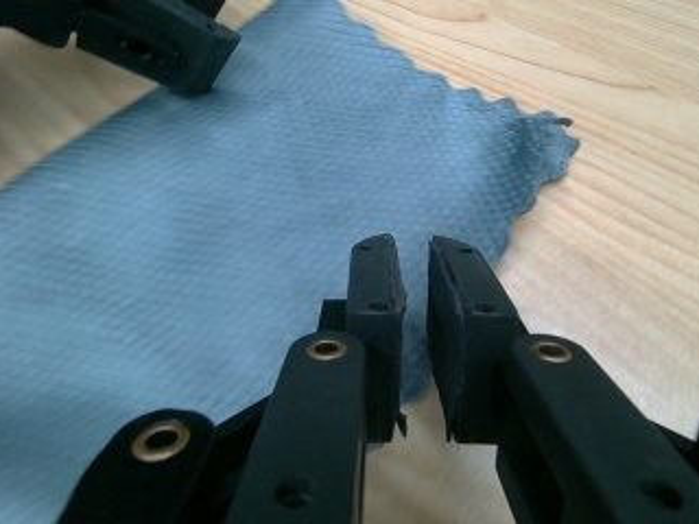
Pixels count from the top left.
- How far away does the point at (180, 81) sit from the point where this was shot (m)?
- 0.149 m or so.
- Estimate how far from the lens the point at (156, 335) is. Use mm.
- That's 100 mm.
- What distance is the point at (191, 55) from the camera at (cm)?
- That's 14.3 cm.
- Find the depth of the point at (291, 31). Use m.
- Roughly 0.172 m from the viewpoint.
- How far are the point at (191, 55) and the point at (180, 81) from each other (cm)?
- Straight line: 1.0 cm.
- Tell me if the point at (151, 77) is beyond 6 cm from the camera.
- Yes
